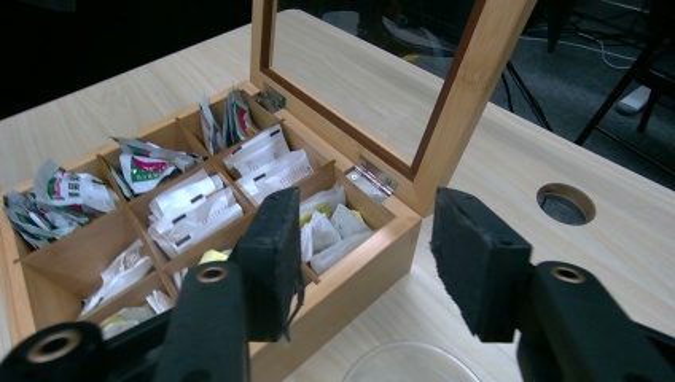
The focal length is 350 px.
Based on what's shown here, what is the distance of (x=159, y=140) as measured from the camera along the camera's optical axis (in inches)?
12.16

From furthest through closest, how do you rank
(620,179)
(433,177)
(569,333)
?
(620,179), (433,177), (569,333)

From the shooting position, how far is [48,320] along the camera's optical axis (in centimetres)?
21.0

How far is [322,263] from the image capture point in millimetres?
220

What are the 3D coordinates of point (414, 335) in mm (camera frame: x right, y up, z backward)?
(57, -106, -252)

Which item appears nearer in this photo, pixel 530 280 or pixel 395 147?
pixel 530 280

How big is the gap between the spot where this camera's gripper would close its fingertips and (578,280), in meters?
0.061

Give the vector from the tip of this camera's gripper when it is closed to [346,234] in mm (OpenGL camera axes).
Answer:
(-2, -26, -145)

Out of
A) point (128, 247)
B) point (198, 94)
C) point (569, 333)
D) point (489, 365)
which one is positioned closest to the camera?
point (569, 333)

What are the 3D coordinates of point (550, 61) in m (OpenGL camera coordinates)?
(0.996, 0.604, -1.604)

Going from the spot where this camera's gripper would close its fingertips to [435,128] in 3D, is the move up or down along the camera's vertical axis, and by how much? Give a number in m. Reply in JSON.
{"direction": "up", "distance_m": 0.043}

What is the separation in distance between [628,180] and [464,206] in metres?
0.354

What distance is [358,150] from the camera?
257mm

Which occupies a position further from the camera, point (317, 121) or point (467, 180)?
point (467, 180)

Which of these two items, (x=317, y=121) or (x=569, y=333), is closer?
(x=569, y=333)

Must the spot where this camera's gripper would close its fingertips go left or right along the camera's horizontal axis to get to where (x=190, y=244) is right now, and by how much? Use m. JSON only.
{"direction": "left", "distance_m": 0.104}

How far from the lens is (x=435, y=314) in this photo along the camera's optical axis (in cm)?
26.1

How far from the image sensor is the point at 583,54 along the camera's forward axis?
162.8cm

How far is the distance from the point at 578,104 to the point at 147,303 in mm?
1661

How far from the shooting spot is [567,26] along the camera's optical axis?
1.775 meters

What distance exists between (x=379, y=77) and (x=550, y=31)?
1613 mm

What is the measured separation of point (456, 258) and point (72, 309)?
0.280 meters

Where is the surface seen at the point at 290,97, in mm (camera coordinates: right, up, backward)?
(-41, 82, -304)

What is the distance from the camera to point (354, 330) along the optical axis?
0.843ft

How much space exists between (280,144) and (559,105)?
147.9cm

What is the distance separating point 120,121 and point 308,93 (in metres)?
0.288

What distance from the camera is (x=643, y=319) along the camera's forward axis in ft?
0.823
